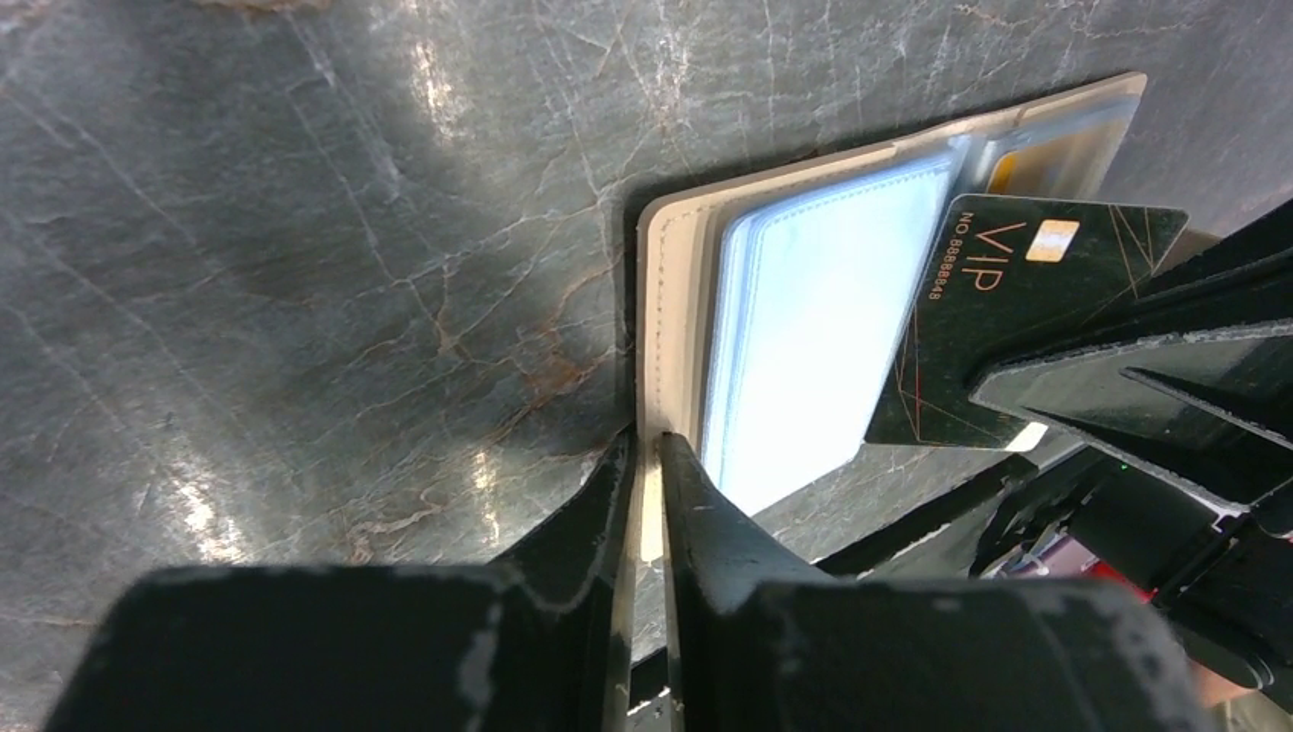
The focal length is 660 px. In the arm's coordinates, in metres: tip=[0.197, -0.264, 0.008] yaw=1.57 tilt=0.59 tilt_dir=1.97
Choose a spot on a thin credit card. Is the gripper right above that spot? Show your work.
Thin credit card: pixel (1043, 263)
Spot straight below the gripper: (638, 439)
Error right in the picture ≈ 0.100 m
Error up in the picture ≈ 0.029 m
Picture right, in the arm's axes = (cos(yaw), sin(yaw)) = (cos(1.57), sin(1.57)) = (0.001, 1.000)
Picture up, in the arm's axes = (-sin(yaw), cos(yaw)) = (-1.000, 0.001)
Move = error right × picture right + error up × picture up = 0.100 × (0.001, 1.000) + 0.029 × (-1.000, 0.001) = (-0.029, 0.100) m
Goal = tip + move = (0.197, -0.264) + (-0.029, 0.100) = (0.168, -0.164) m
Distance to move = √((-0.029)² + 0.100²) = 0.104 m
Lined up (within 0.02 m)? 0.104 ≥ 0.02, so no
